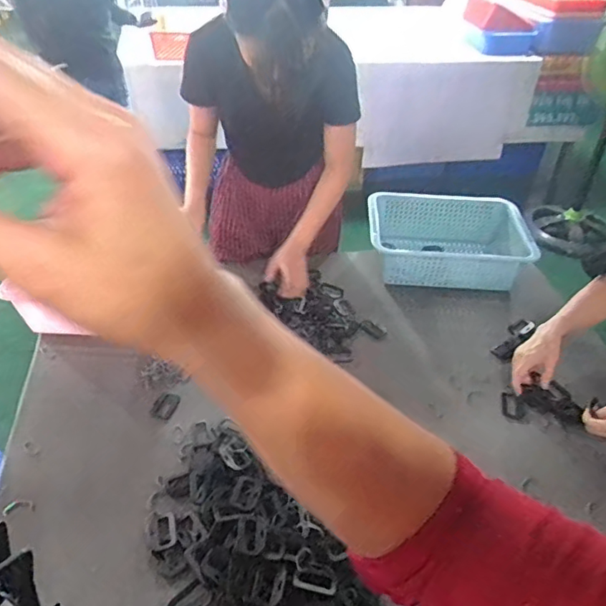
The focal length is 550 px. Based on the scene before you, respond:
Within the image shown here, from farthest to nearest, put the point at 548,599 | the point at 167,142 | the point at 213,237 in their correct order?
1. the point at 167,142
2. the point at 213,237
3. the point at 548,599

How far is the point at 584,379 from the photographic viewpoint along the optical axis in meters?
1.06

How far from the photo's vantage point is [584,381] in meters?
1.06

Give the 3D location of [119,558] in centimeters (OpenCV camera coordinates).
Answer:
(-26.9, 37.4, 79.9)

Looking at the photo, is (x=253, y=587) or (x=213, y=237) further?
(x=213, y=237)

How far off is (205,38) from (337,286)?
0.60 m

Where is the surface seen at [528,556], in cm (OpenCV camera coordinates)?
(11.6, 13.0, 28.2)

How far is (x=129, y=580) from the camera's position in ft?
2.55

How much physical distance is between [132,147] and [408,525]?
0.24 meters

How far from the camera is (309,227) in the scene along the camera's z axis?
1.25m

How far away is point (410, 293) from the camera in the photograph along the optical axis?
1.29m

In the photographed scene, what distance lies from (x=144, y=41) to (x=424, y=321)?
1.80 m

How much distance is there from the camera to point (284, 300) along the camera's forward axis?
1.24 m

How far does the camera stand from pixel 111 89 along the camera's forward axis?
1997 mm

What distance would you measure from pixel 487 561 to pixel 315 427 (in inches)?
5.03

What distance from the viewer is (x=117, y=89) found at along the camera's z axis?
201.9 centimetres

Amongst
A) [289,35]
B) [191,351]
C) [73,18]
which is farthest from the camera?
[73,18]

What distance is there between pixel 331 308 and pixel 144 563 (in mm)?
649

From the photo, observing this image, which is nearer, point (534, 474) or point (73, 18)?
point (534, 474)

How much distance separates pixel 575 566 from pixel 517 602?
3.4 cm

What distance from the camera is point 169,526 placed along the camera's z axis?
83.0 centimetres

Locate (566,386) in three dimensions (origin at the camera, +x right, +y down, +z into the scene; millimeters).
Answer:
(509, 161, 1059)

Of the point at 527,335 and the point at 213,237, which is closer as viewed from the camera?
the point at 527,335
